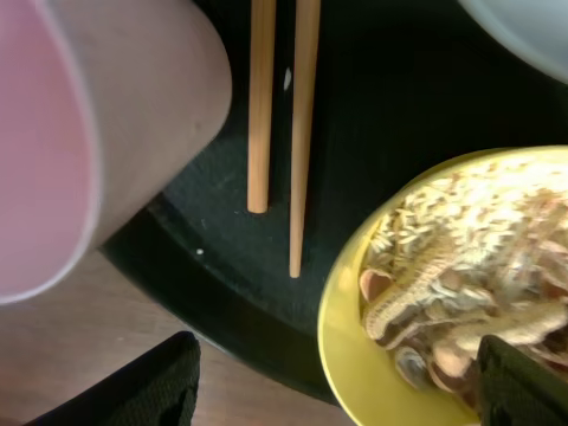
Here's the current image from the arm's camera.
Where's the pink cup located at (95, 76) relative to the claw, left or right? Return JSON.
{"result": "left"}
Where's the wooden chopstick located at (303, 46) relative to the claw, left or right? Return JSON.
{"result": "left"}
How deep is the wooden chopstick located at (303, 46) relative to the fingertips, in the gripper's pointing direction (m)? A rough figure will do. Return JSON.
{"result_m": 0.07}
